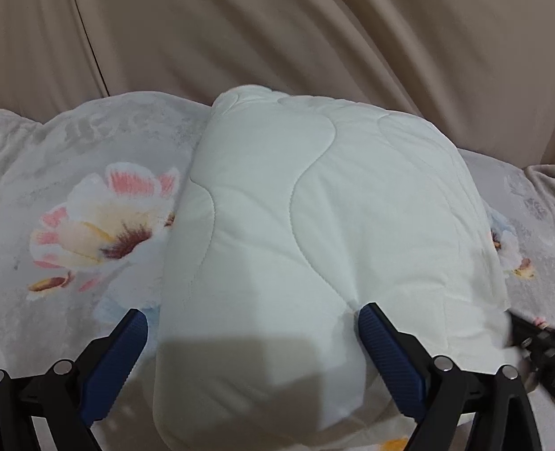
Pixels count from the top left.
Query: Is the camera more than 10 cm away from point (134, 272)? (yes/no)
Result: Yes
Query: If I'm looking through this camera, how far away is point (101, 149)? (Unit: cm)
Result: It's roughly 31.4 cm from the lens.
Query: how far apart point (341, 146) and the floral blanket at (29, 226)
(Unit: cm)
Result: They're about 35.5 cm apart.
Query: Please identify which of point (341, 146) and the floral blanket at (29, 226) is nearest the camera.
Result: Should be point (341, 146).
